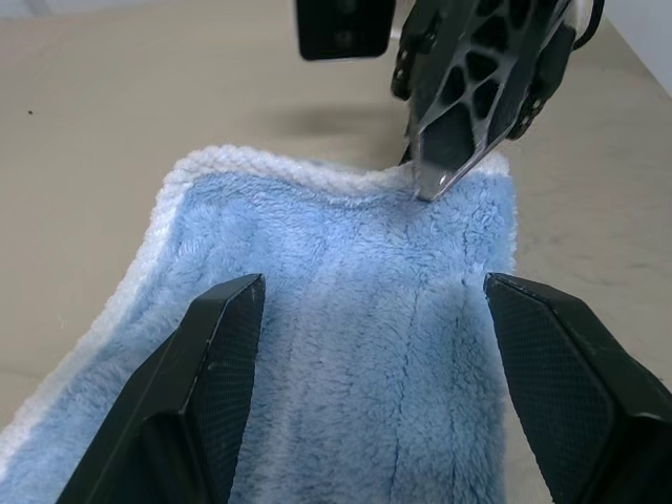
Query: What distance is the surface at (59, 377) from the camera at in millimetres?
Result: about 101 millimeters
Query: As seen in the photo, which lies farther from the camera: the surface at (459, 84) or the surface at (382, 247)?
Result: the surface at (382, 247)
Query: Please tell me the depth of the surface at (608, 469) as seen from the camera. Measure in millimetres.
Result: about 60 millimeters
